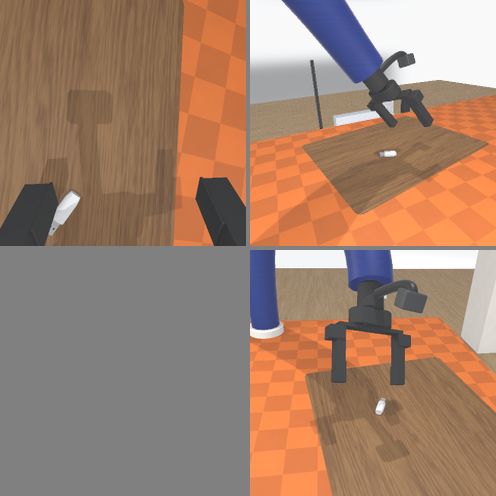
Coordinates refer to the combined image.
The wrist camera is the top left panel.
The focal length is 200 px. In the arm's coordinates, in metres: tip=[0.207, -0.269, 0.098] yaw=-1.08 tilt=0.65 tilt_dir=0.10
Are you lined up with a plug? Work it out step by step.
Plug: pixel (64, 210)
Where the gripper would land, going straight down: (103, 171)
Error right in the picture ≈ -0.037 m
Error up in the picture ≈ -0.030 m
Picture right, in the arm's axes = (cos(yaw), sin(yaw)) = (cos(-1.08), sin(-1.08)) = (0.471, -0.882)
Picture up, in the arm's axes = (-sin(yaw), cos(yaw)) = (0.882, 0.471)
Move = error right × picture right + error up × picture up = -0.037 × (0.471, -0.882) + (-0.030) × (0.882, 0.471) = (-0.044, 0.019) m
Target = tip + move = (0.207, -0.269) + (-0.044, 0.019) = (0.163, -0.250) m
Length of the move = √((-0.044)² + 0.019²) = 0.048 m
Lined up (within 0.02 m)? 0.048 ≥ 0.02, so no
